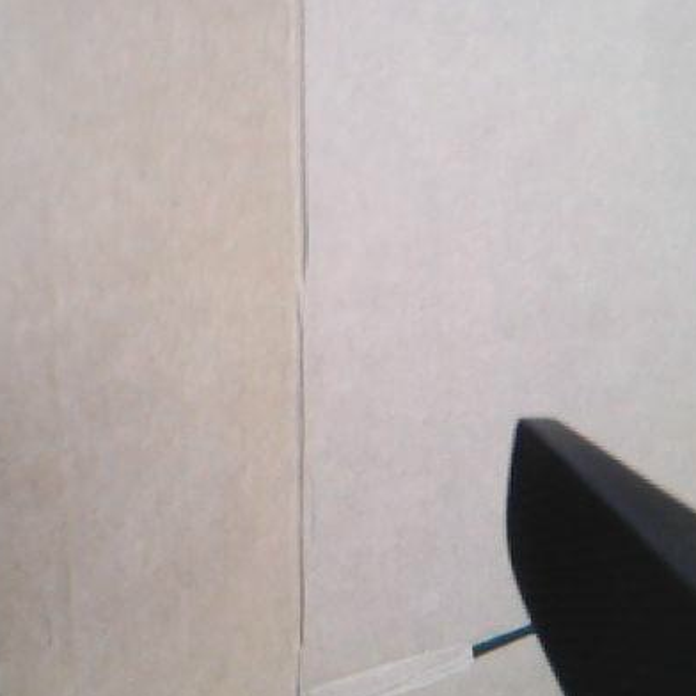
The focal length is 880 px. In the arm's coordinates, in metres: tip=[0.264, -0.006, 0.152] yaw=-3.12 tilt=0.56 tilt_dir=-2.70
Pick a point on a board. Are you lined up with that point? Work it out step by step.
Board: at (416, 150)
Where the gripper would land: (46, 367)
Offset right in the picture: about 0.105 m
Offset up in the picture: about 0.044 m
Picture right, in the arm's axes = (cos(yaw), sin(yaw)) = (cos(-3.12), sin(-3.12)) = (-1.000, -0.022)
Picture up, in the arm's axes = (-sin(yaw), cos(yaw)) = (0.022, -1.000)
Move = offset right * picture right + offset up * picture up = 0.105 * (-1.000, -0.022) + 0.044 * (0.022, -1.000) = (-0.104, -0.046) m
Target = tip + move = (0.264, -0.006) + (-0.104, -0.046) = (0.160, -0.052) m
Distance to move = sqrt((-0.104)^2 + (-0.046)^2) = 0.114 m
Lined up (within 0.02 m)? 0.114 >= 0.02, so no
